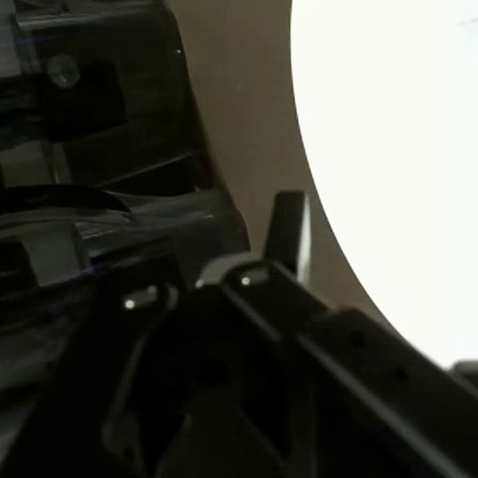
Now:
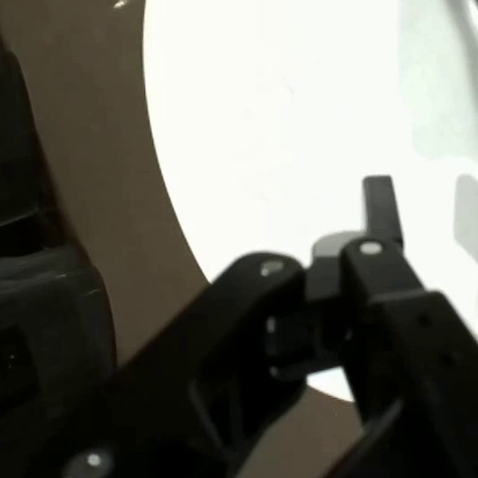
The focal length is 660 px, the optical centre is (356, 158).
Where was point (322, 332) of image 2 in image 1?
on the gripper
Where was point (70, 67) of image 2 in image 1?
[220, 28]
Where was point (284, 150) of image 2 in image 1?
[404, 132]
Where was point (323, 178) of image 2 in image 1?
[438, 162]
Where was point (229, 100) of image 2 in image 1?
[355, 80]
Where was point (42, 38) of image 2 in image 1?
[196, 0]
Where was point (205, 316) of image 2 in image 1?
on the gripper
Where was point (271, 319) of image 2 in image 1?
on the gripper
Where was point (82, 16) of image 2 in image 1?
out of view
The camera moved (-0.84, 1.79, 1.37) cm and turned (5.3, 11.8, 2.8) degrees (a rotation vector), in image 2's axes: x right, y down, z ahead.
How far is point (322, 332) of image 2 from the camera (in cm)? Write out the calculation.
In image 1: it moves with the camera, so can't triangulate
Depth: about 11.8 cm
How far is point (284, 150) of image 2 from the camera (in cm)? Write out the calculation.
In image 1: (404, 132)
Lens distortion: small
Corrected for the turn = (404, 132) rotated by (-5.3, -11.8, -2.8) degrees = (268, 194)
Parallax in y = 194 - 150 = 44 px
Pixels from centre = 194 - 158 = 36 px
Depth = (focal length * move down - pixels from centre * move ahead) / parallax = (660 * 1.79 - 36 * 1.37) / 44 = (1181.4 - 49.32) / 44 = 1132.08 / 44 = 25.7 cm
